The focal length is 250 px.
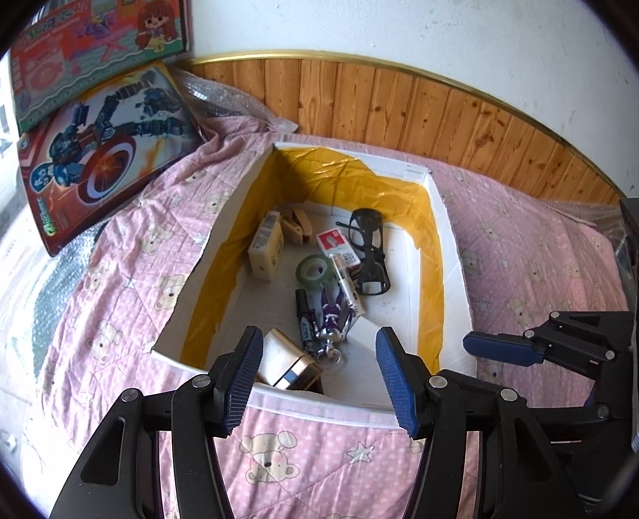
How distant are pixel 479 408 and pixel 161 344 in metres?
0.181

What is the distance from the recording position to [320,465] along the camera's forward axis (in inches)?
7.34

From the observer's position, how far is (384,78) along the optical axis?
0.473 meters

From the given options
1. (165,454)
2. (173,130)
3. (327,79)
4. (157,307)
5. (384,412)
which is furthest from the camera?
(327,79)

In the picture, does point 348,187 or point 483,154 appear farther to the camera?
point 483,154

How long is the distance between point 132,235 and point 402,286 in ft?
1.430

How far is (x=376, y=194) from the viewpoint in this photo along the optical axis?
1.192 ft

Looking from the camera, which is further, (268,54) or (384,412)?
(268,54)

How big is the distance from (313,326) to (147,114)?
1.837 ft

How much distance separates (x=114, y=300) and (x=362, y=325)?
34.1 cm

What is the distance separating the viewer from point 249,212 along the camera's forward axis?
0.985 ft

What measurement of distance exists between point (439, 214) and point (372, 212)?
0.128 metres

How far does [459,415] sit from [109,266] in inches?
17.81

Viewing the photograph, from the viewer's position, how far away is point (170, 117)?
43.7cm

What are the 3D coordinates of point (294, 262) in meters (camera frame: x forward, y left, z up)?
(0.340, 0.033, -0.004)

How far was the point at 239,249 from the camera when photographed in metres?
0.284

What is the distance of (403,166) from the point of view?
31.9 centimetres

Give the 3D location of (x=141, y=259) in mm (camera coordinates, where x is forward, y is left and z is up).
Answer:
(325, 274, 1)

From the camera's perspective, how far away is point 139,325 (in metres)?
0.260

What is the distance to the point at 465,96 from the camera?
447 mm

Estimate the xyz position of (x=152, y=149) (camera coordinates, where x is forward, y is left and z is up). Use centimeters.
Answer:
(41.7, 35.0, 23.4)

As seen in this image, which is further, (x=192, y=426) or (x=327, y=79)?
(x=327, y=79)

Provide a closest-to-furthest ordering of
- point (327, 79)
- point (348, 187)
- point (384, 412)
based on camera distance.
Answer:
point (384, 412)
point (348, 187)
point (327, 79)
